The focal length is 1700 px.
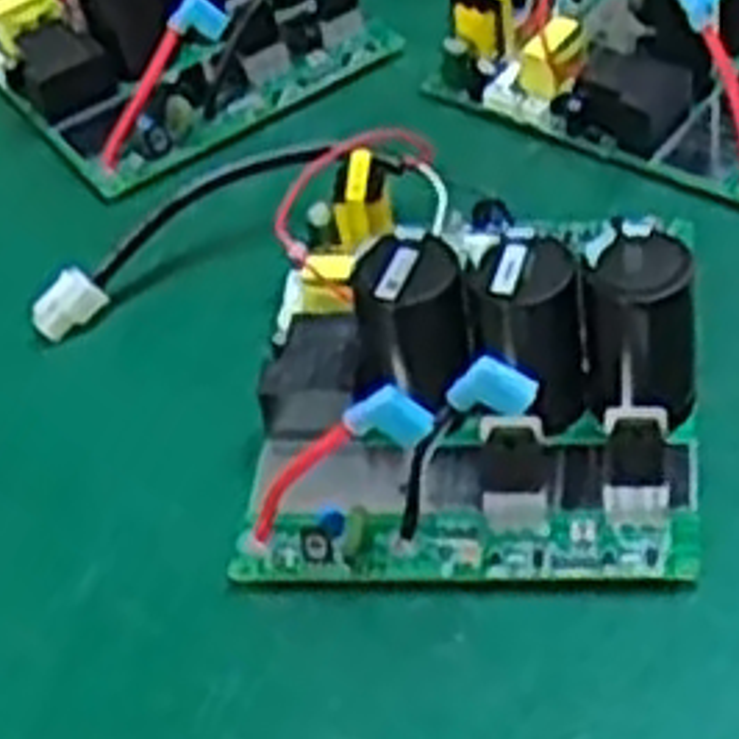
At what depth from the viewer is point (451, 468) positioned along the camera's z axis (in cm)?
46.8

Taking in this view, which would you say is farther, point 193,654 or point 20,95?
point 20,95

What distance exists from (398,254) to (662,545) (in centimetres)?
10.2

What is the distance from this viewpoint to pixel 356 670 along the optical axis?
43.2cm

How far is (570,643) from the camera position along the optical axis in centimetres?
42.8

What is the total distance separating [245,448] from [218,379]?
3.1cm

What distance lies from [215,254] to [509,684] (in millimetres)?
189

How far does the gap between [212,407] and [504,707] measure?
0.433 ft

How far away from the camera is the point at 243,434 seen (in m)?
0.486

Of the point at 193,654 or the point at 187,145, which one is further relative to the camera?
the point at 187,145

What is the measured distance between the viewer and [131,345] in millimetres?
524

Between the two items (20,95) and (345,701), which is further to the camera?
(20,95)

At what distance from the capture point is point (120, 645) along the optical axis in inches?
17.52

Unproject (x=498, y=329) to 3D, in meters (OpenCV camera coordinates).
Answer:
(0.034, -0.011, 0.452)

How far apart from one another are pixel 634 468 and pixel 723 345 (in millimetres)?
70

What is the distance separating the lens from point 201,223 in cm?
55.8

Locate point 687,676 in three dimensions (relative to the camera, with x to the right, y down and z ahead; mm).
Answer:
(78, 75, 417)

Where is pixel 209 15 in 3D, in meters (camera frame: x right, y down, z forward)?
(-0.054, -0.120, 0.578)

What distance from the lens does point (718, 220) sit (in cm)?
52.1

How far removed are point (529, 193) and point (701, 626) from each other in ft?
0.608

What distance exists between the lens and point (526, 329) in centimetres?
45.1
